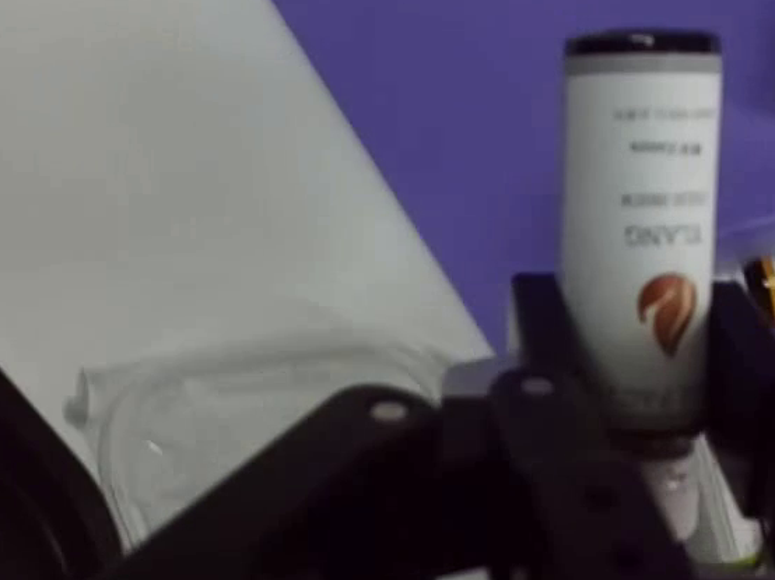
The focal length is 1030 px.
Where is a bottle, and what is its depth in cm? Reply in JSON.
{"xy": [640, 206], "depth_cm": 14.5}
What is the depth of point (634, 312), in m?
0.148
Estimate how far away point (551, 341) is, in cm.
14.4
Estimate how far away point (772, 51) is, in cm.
28.6
